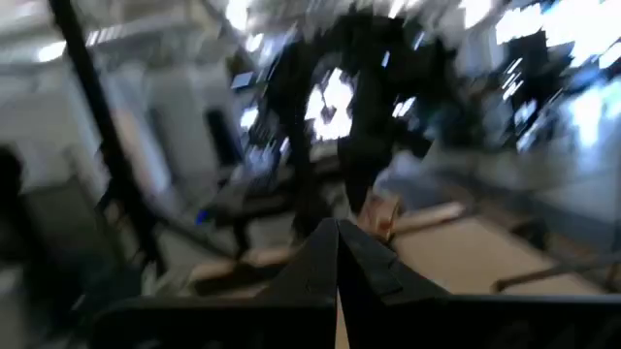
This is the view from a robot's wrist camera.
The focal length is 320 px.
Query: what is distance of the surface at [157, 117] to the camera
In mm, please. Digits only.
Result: 3582
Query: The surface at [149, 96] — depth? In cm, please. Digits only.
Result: 352.6
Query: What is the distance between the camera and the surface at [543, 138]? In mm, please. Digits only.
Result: 3789
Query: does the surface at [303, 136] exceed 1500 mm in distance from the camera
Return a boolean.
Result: false
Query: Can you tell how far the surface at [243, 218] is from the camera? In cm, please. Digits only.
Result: 110.1
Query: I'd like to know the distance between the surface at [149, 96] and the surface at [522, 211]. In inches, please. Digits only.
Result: 150.1
